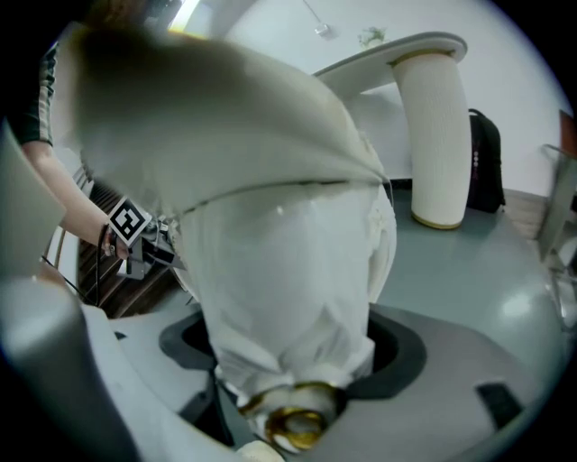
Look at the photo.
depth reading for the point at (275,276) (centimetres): 6.7
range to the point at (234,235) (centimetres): 6.9
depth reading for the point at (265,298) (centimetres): 6.5
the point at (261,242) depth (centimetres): 6.8
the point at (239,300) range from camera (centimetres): 6.6
